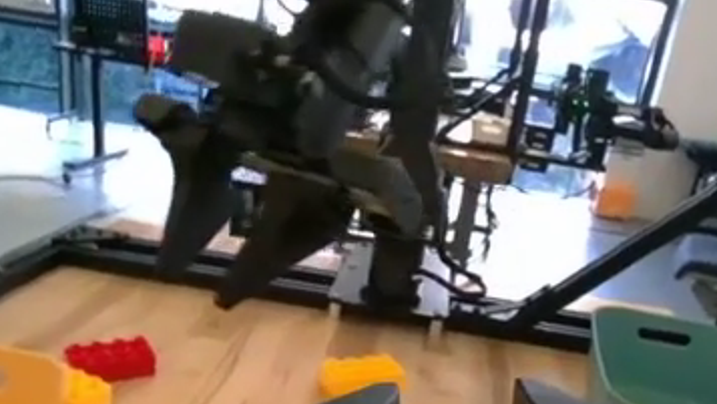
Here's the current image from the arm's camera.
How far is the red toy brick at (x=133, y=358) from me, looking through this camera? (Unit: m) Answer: 0.515 m.
